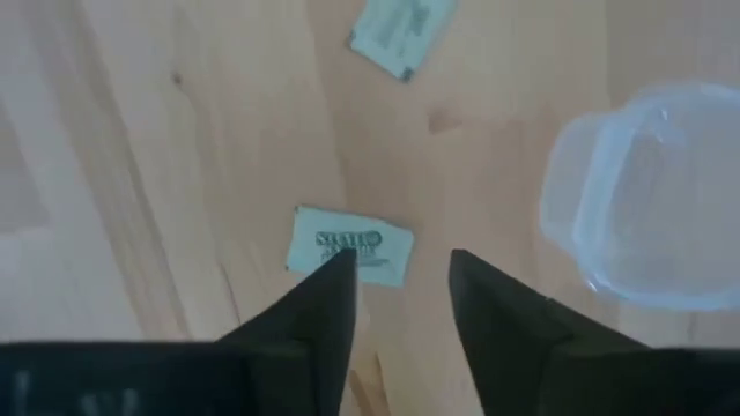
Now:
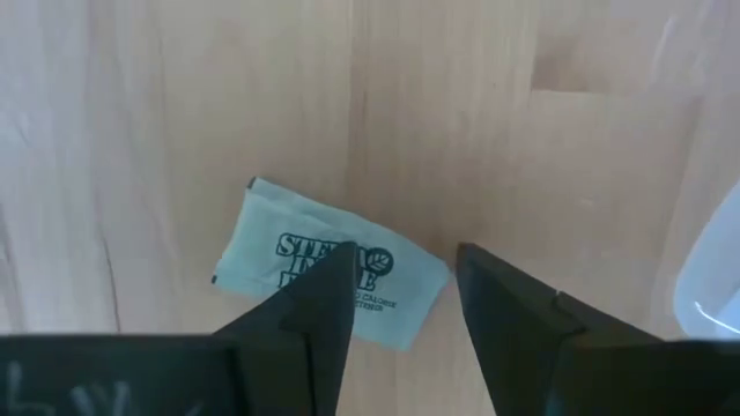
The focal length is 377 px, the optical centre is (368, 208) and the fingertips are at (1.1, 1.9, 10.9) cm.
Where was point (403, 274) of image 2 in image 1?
[389, 243]
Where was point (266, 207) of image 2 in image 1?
[307, 221]
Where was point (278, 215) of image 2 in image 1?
[314, 224]
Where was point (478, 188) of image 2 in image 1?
[416, 187]
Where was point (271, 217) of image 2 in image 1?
[310, 226]
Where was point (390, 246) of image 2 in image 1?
[378, 229]
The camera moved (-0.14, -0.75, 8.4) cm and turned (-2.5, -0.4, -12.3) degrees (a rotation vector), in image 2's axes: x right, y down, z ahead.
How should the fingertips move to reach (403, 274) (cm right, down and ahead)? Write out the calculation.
Match in image 1: (389, 243)
Lens distortion: small
Corrected for the turn = (389, 243) rotated by (2.5, 0.4, 12.3) degrees = (385, 231)
Disparity in y = 231 - 274 = -43 px
Pixels from centre = 231 - 208 = 23 px
Depth = (focal length · move down - pixels from centre · move ahead) / disparity = (377 · (-0.75) - 23 · 8.4) / (-43) = (-282.75 - 193.2) / (-43) = -475.95 / (-43) = 11.1 cm
Right of the camera = (x - centre x) · depth / focal length = (403 - 368) · 11.1 / 377 = 1.0 cm
Down from the camera = (y - centre y) · depth / focal length = (274 - 208) · 11.1 / 377 = 1.9 cm
From the fingertips = (right, down, depth) - fingertips = (1.0, 1.9, 11.1) - (1.1, 1.9, 10.9) = (-0.1, 0.0, 0.2) cm
Would the fingertips close on that exact spot? yes
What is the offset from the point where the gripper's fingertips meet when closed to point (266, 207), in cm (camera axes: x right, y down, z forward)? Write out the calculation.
Match in image 1: (307, 221)
Lens distortion: small
Corrected for the turn = (307, 221) rotated by (2.5, 0.4, 12.3) degrees = (310, 192)
Disparity in x = 310 - 266 = 44 px
Pixels from centre = 310 - 368 = -58 px
Depth = (focal length · move right - pixels from centre · move ahead) / disparity = (377 · (-0.14) - (-58) · 8.4) / 44 = (-52.78 - (-487.2)) / 44 = 434.42 / 44 = 9.9 cm
Right of the camera = (x - centre x) · depth / focal length = (266 - 368) · 9.9 / 377 = -2.7 cm
Down from the camera = (y - centre y) · depth / focal length = (207 - 208) · 9.9 / 377 = 0.0 cm
From the fingertips = (right, down, depth) - fingertips = (-2.7, 0.0, 9.9) - (1.1, 1.9, 10.9) = (-3.8, -1.9, -1.0) cm
Would the fingertips close on that exact spot? no
